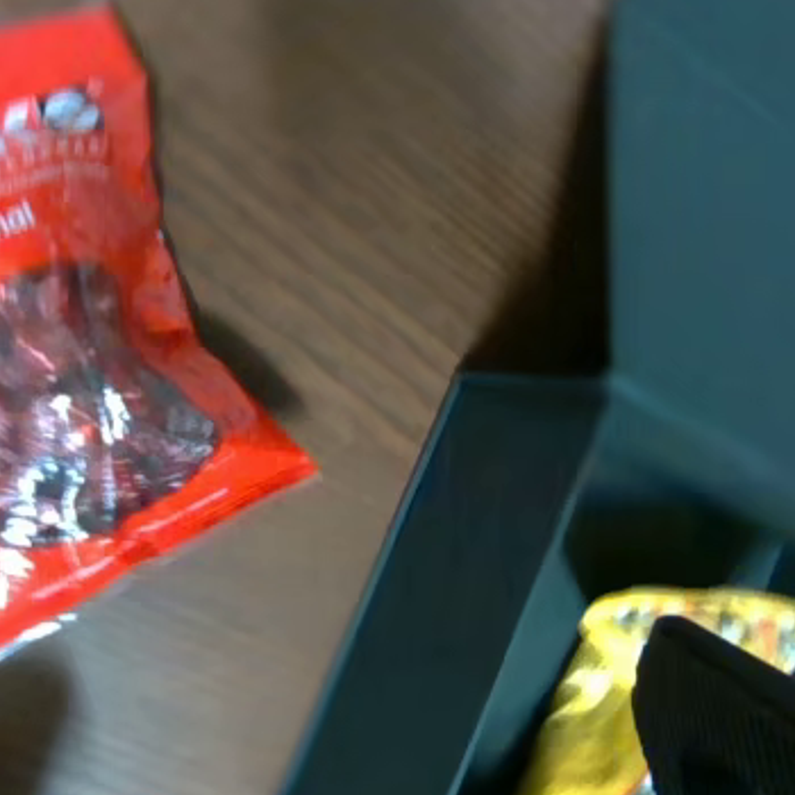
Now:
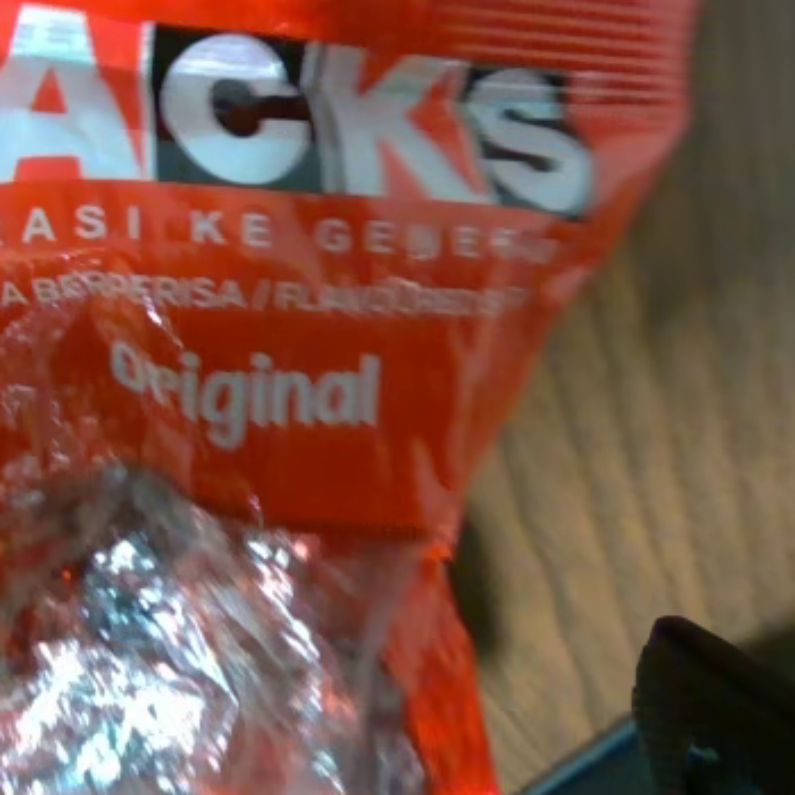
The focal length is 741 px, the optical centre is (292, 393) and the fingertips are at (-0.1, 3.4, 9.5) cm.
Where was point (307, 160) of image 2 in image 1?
out of view
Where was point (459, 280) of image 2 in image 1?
[49, 164]
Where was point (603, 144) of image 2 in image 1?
[105, 100]
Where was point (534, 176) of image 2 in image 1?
[73, 120]
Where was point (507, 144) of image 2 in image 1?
[59, 116]
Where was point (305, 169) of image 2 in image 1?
out of view
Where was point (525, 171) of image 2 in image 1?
[69, 121]
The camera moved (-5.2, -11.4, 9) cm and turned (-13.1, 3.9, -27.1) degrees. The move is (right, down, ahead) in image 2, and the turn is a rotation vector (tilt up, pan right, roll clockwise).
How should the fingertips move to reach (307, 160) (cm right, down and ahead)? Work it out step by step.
Match in image 1: out of view, so can't triangulate
Estimated depth ~ 7.7 cm
Right of the camera = (x - centre x) * depth / focal length = (307 - 292) * 7.7 / 741 = 0.2 cm
Down from the camera = (y - centre y) * depth / focal length = (160 - 393) * 7.7 / 741 = -2.4 cm
Offset = (right, down, depth) - fingertips = (0.2, -2.4, 7.7) - (-0.1, 3.4, 9.5) = (0.3, -5.8, -1.8) cm
Between the fingers? no
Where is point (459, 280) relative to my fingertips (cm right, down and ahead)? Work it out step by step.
Match in image 1: (49, 164)
Lens distortion: small
Corrected for the turn = (49, 164) rotated by (13.1, -3.9, 27.1) degrees = (154, -157)
Shift in y = -157 - 280 = -437 px
Pixels from centre = -157 - 393 = -550 px
Depth = (focal length * move down - pixels from centre * move ahead) / shift = (741 * (-11.4) - (-550) * 9) / (-437) = (-8447.4 - (-4950)) / (-437) = -3497.4 / (-437) = 8.0 cm
Right of the camera = (x - centre x) * depth / focal length = (459 - 292) * 8.0 / 741 = 1.8 cm
Down from the camera = (y - centre y) * depth / focal length = (280 - 393) * 8.0 / 741 = -1.2 cm
Offset = (right, down, depth) - fingertips = (1.8, -1.2, 8.0) - (-0.1, 3.4, 9.5) = (1.9, -4.6, -1.5) cm
Between the fingers? no
